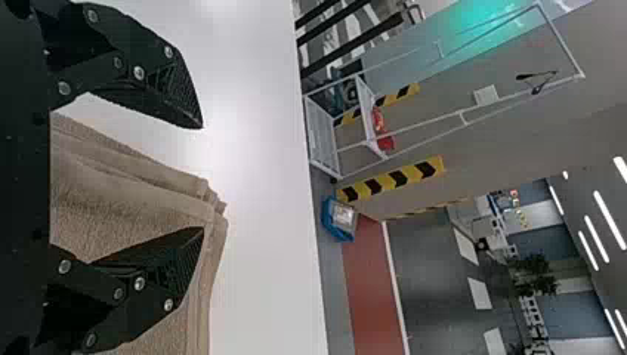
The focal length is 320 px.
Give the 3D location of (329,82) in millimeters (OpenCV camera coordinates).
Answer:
(93, -817, 2788)

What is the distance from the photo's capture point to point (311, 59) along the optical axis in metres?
2.896

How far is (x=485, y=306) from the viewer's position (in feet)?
20.366

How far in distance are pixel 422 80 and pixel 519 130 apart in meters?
0.760

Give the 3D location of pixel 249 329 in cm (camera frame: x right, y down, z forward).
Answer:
(-7.6, 16.9, 35.3)

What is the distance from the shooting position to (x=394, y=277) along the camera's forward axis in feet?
9.729

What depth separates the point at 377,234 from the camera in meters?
3.009

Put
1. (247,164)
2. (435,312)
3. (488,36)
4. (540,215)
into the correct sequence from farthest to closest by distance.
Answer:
(540,215) > (435,312) > (488,36) > (247,164)

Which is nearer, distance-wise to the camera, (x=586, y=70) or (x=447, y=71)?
(x=586, y=70)

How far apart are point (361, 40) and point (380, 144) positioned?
68.8 cm

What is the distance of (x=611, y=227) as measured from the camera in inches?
245.01

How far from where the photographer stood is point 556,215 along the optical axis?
10.890m

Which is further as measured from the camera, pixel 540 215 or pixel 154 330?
pixel 540 215

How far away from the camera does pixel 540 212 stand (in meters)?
11.106

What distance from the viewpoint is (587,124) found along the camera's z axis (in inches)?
67.90

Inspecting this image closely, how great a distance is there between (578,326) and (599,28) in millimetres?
12257

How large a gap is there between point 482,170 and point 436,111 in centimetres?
49.9

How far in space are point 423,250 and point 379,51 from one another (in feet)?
8.466

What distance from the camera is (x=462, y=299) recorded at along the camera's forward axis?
4885 millimetres

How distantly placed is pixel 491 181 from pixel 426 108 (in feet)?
2.358

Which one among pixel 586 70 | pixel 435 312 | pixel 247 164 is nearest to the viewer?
pixel 247 164

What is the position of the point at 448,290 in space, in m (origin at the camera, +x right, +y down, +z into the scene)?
(1.804, 1.584, 4.419)

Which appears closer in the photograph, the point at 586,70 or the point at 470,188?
the point at 586,70
